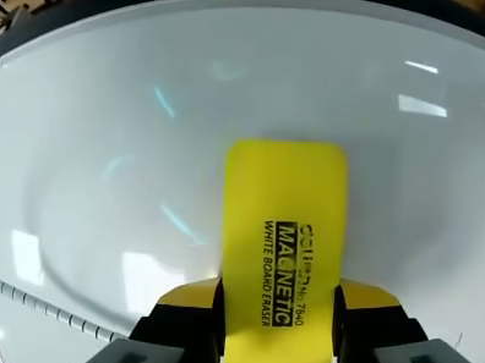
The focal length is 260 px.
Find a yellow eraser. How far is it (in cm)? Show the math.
Position in the image: (287, 187)
Opposite edges: (223, 258), (340, 262)
Size in pixels = sqrt((340 - 223)^2 + (262 - 258)^2) = 117 px
Physical size ≈ 4.3 cm
Distance from the camera = focal length * physical size / size in pixels = 260 * 4.3 / 117 = 9.6 cm
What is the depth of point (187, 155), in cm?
12.8
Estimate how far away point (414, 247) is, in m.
0.126
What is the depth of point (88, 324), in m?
0.110
